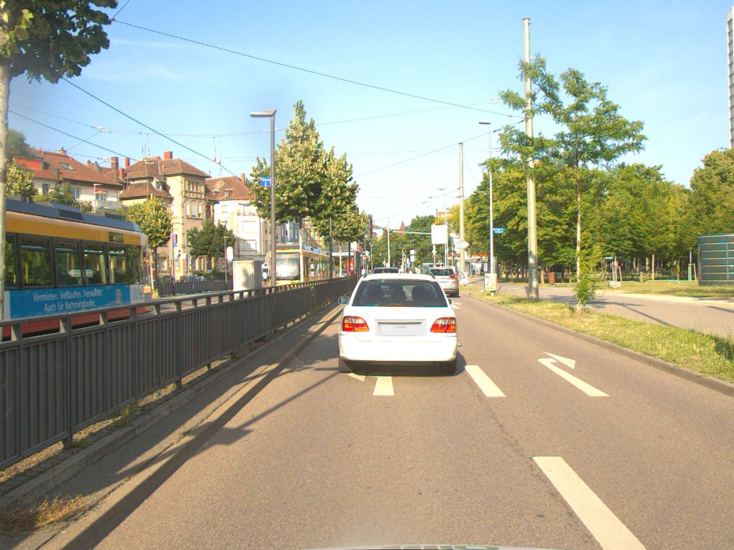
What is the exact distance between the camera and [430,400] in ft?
29.7

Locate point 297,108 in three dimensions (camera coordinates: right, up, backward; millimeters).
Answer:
(-2374, 5408, -25283)

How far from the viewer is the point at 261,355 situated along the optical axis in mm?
12454

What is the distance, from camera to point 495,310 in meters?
26.5

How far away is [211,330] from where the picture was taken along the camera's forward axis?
31.9 feet

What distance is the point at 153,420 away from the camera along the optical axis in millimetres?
6812

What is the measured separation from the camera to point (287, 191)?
79.1ft

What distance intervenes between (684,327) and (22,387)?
45.0 feet

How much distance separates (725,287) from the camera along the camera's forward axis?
3389 cm

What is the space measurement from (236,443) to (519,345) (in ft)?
30.6

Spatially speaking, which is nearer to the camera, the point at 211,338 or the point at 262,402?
the point at 262,402

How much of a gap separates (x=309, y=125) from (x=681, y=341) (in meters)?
15.7

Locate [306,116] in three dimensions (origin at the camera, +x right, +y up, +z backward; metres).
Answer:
(-2.07, 5.19, -25.55)

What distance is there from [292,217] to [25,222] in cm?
895

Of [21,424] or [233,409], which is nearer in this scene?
[21,424]

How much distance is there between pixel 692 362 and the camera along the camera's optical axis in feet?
36.9

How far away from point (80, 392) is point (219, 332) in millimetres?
4513

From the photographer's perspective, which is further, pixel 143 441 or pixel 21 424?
pixel 143 441

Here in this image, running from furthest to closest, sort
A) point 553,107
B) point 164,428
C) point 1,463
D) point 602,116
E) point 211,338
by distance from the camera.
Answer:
point 553,107
point 602,116
point 211,338
point 164,428
point 1,463

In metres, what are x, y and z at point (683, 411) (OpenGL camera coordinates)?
(3.56, -1.47, -8.19)

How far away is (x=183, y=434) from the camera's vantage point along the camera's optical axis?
6.73 metres

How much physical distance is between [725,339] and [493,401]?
6616mm

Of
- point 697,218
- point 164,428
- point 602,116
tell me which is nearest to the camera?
point 164,428
